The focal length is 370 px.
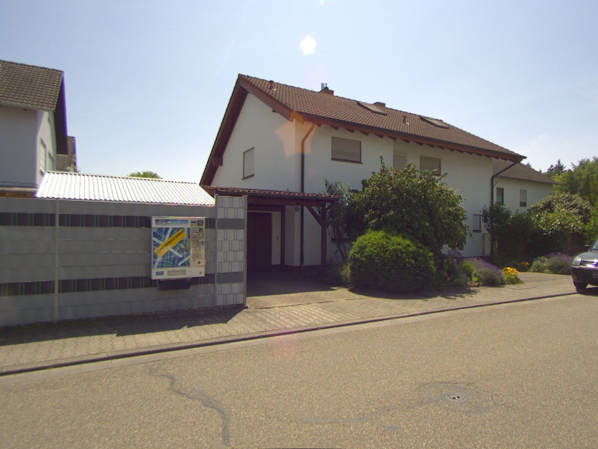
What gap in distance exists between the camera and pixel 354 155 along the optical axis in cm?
1487

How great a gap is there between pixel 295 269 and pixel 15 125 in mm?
11436

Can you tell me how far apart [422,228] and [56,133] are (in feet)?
66.6

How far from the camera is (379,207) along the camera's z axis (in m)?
10.8

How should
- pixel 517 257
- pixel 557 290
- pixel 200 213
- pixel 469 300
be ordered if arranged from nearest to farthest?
pixel 200 213
pixel 469 300
pixel 557 290
pixel 517 257

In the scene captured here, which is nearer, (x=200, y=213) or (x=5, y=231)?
(x=5, y=231)

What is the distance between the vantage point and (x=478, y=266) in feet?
35.9

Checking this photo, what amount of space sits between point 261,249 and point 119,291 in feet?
25.7

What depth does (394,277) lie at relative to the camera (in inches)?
348

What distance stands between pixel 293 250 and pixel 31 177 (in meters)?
10.1

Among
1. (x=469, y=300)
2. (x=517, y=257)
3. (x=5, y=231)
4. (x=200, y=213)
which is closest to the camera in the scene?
(x=5, y=231)

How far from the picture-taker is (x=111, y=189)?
7.20 meters

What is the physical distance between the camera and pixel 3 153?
1354cm

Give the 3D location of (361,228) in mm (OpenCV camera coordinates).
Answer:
(2010, 108, 11714)

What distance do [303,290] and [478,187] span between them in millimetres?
14682

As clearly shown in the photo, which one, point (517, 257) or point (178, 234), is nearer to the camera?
point (178, 234)

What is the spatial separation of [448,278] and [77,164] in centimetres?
4114

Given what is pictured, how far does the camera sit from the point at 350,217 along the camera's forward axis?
12.2 meters

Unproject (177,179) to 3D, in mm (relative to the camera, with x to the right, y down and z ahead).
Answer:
(-2971, -1067, 9096)

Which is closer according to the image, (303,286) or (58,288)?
(58,288)

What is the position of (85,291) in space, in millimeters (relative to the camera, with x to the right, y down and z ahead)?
(-3438, 1029, 5966)

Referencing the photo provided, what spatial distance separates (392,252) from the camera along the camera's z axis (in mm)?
9035

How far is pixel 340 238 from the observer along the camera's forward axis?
1203cm
